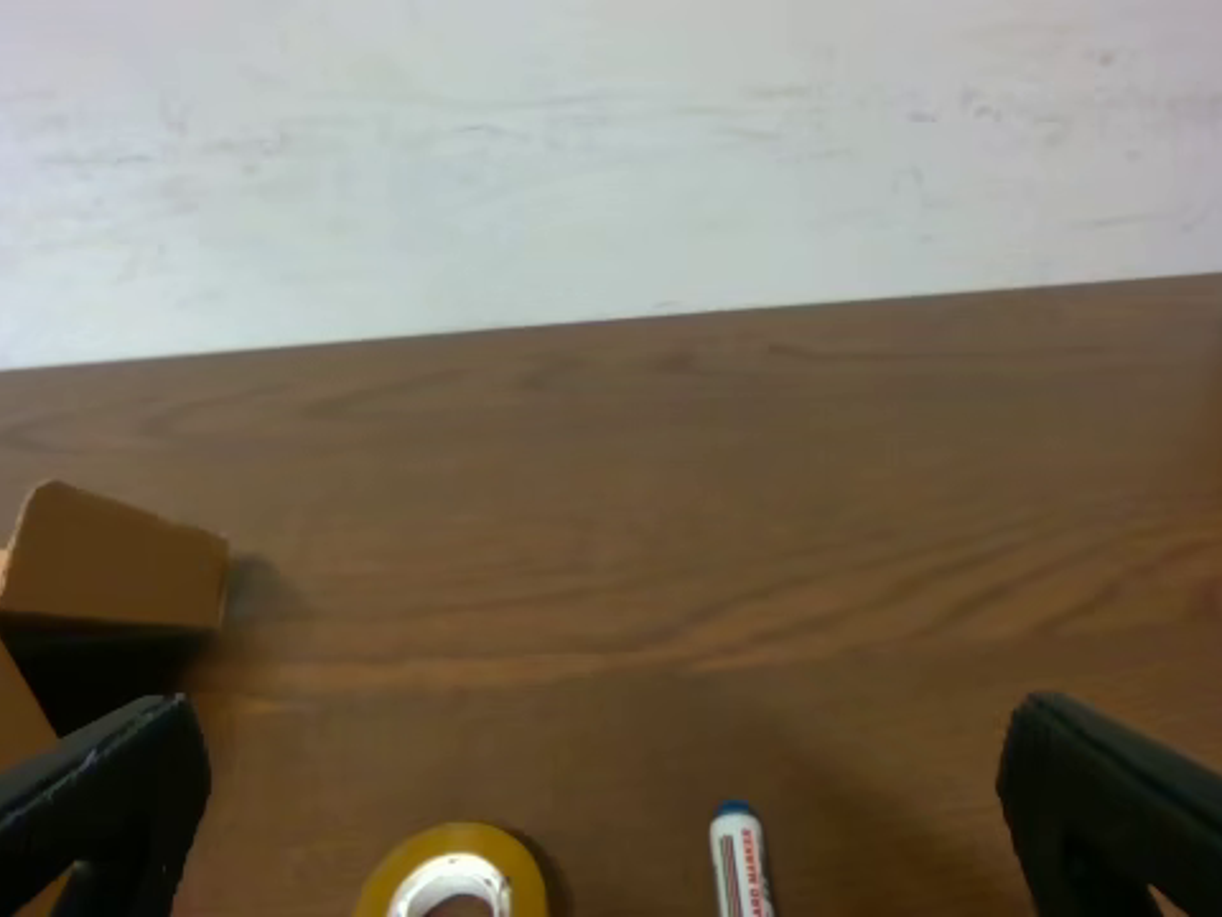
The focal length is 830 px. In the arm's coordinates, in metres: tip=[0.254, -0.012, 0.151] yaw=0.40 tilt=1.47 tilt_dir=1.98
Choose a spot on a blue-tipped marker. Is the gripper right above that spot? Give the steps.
Blue-tipped marker: at (737, 872)
Going straight down, the gripper lands: below the picture
Error right in the picture ≈ 0.029 m
Error up in the picture ≈ 0.078 m
Picture right, in the arm's axes = (cos(yaw), sin(yaw)) = (cos(0.40), sin(0.40)) = (0.921, 0.389)
Picture up, in the arm's axes = (-sin(yaw), cos(yaw)) = (-0.389, 0.921)
Move = error right × picture right + error up × picture up = 0.029 × (0.921, 0.389) + 0.078 × (-0.389, 0.921) = (-0.004, 0.083) m
Target = tip + move = (0.254, -0.012) + (-0.004, 0.083) = (0.250, 0.071) m
Length of the move = √((-0.004)² + 0.083²) = 0.083 m
Lined up (within 0.02 m)? 0.083 ≥ 0.02, so no
